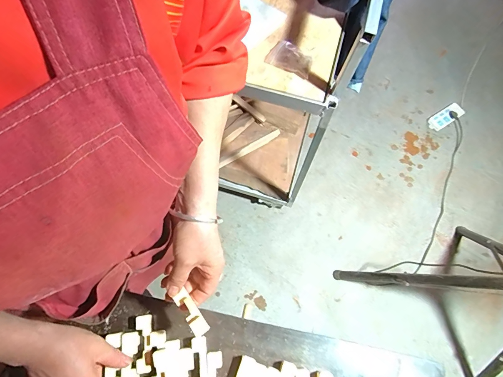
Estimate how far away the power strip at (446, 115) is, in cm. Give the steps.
Edges: (428, 127), (460, 106)
Physical size ≈ 19.1 cm
Apparent size = sqrt((460 - 428)^2 + (127 - 106)^2) = 38 px
Focal length ≈ 310 px
Depth = focal length * physical size / apparent size = 310 * 19.1 / 38 = 155.8 cm
